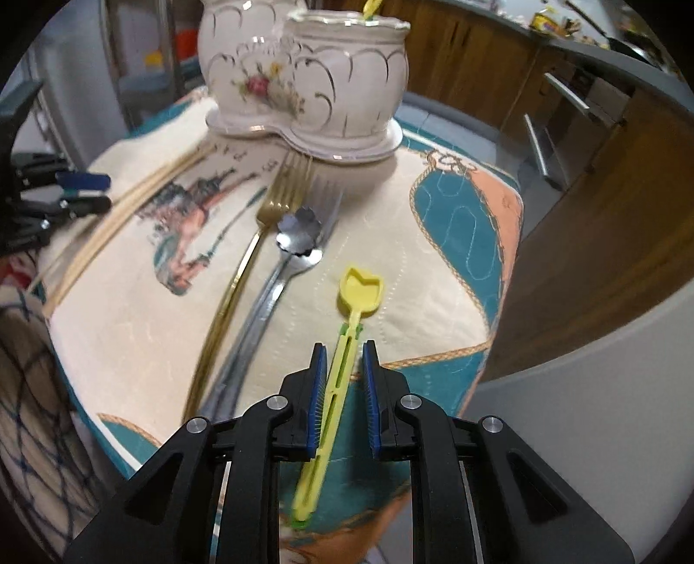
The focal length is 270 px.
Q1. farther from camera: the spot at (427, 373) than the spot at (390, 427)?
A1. yes

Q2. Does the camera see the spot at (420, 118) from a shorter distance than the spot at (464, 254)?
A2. no

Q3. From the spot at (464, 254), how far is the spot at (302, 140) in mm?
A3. 140

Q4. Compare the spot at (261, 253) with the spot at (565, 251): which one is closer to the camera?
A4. spot at (261, 253)

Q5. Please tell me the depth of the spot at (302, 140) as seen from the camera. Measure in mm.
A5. 171

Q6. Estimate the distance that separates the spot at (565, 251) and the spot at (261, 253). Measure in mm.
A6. 505

